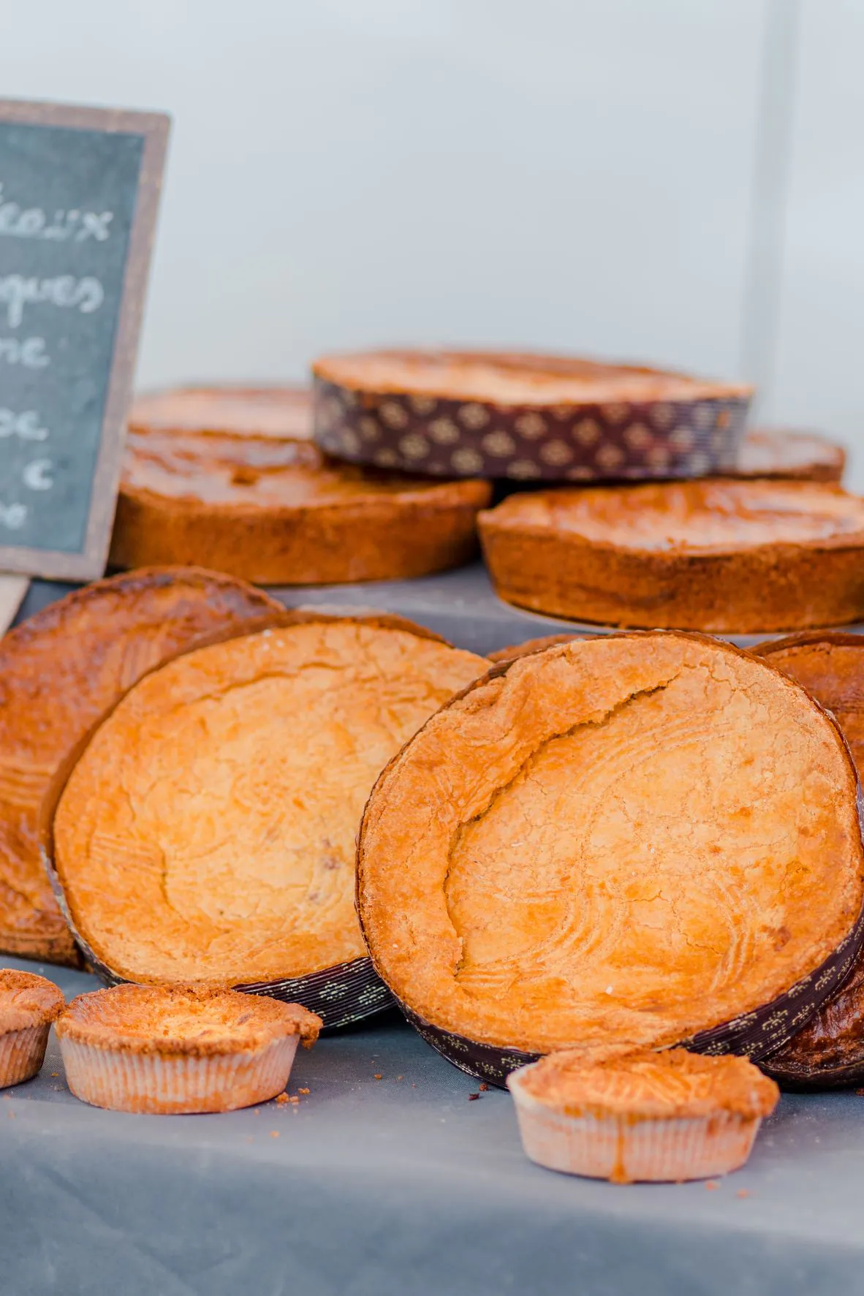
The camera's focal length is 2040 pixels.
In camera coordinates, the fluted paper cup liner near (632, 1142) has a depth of 65.7 centimetres.
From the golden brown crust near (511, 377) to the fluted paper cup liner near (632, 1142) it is 53.3 centimetres.
